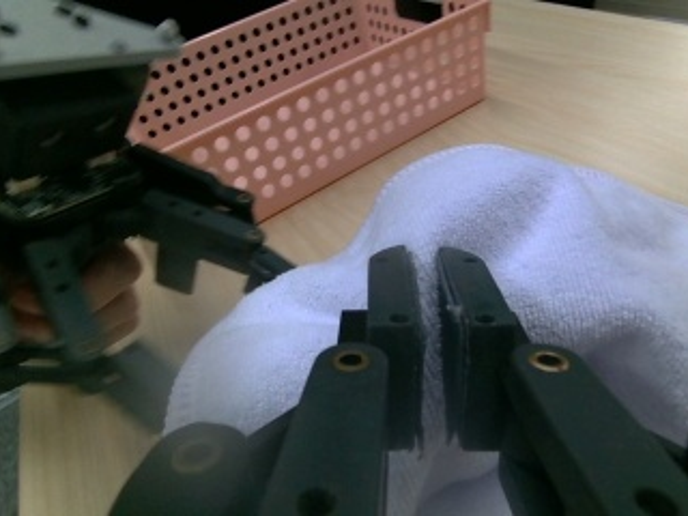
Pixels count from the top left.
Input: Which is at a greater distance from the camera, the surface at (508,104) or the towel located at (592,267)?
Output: surface at (508,104)
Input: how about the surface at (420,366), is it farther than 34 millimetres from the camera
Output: yes
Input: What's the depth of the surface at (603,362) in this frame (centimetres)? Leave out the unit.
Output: 10.3
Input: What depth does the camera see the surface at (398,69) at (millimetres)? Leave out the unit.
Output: 339
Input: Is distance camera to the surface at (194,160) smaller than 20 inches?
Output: yes
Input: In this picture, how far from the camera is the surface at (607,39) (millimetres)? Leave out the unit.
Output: 424
